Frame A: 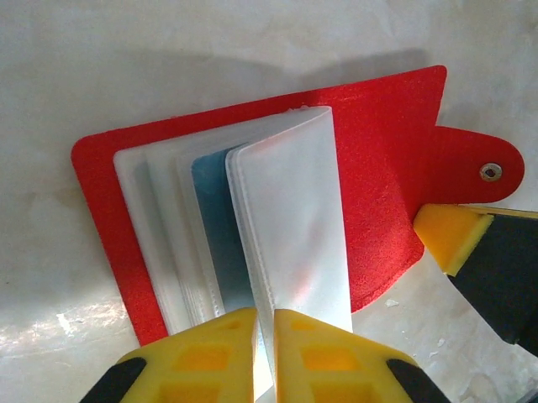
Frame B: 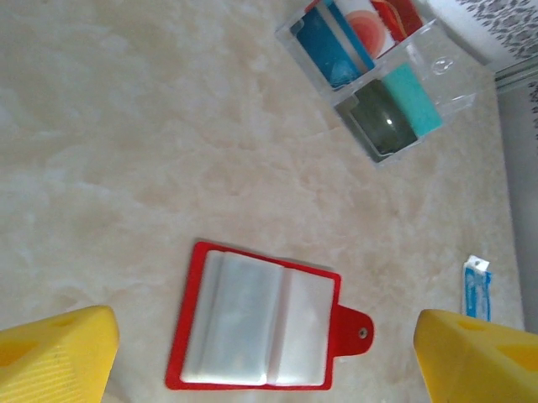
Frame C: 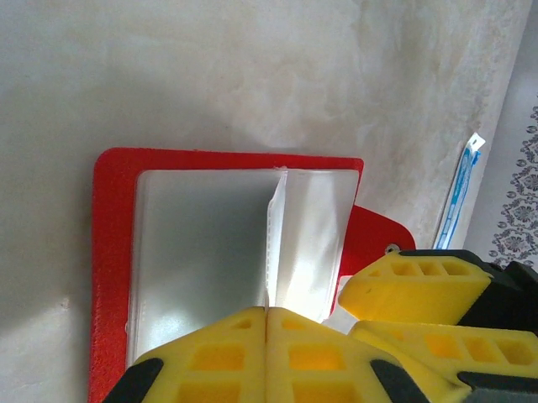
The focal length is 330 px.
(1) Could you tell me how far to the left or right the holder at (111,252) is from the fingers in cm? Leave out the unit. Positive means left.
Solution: +4.4
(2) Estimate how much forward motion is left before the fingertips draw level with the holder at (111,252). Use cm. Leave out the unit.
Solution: 0.8
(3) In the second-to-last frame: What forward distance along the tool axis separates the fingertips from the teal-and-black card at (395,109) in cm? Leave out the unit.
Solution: 30.1
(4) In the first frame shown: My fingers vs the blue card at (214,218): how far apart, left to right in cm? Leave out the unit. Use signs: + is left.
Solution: +1.5
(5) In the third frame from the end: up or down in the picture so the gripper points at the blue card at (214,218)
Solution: up
